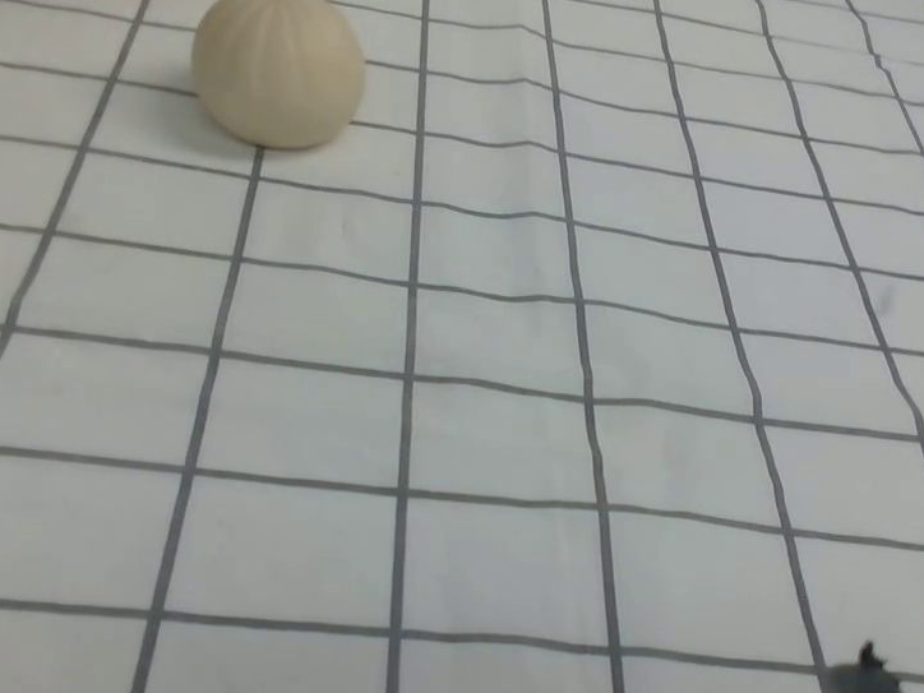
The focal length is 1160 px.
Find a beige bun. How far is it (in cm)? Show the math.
Location: (276, 42)
Opposite edges: (193, 68), (364, 68)
Size in the image = 364 - 193 = 171 px
Actual size: about 5.0 cm
Distance from the camera = focal length * actual size / size in the image = 1160 * 5.0 / 171 = 33.9 cm
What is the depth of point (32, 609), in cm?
23.2
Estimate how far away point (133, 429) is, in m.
0.269
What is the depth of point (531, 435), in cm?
29.3
